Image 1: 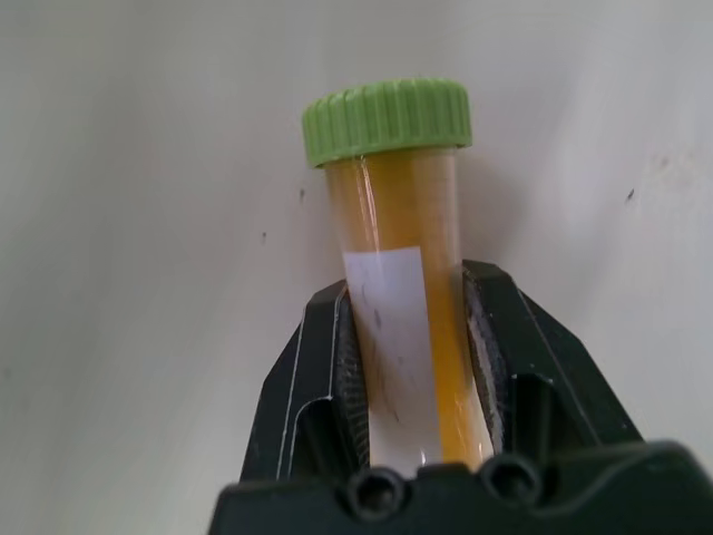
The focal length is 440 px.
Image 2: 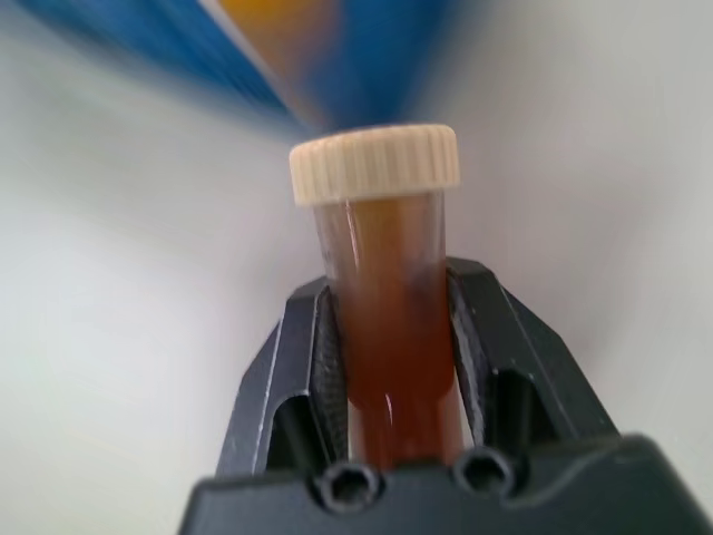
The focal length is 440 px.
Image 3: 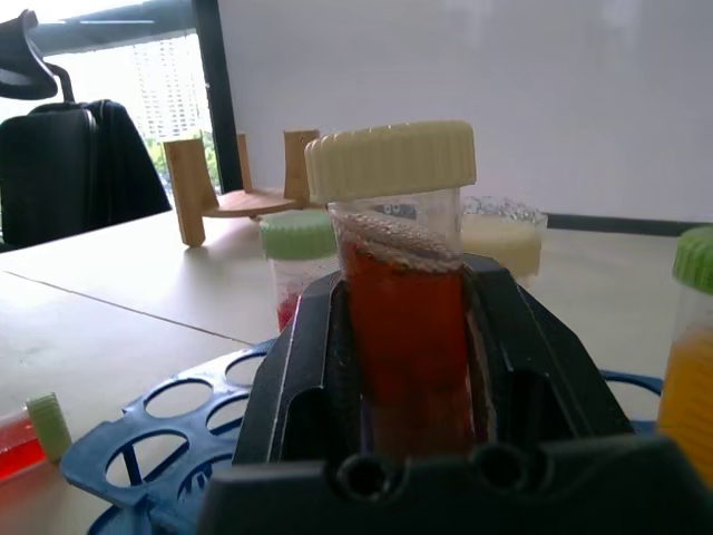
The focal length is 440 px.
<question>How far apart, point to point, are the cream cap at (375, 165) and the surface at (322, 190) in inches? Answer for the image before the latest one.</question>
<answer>0.4</answer>
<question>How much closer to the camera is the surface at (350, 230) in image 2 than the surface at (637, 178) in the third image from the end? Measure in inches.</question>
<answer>1.1</answer>
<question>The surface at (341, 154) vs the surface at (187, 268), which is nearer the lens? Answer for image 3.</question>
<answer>surface at (341, 154)</answer>
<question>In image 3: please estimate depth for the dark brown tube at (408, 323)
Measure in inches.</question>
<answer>3.1</answer>
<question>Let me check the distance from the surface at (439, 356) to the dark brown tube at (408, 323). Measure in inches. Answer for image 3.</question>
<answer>0.4</answer>
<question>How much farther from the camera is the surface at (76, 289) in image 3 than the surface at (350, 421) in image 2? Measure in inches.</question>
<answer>13.0</answer>
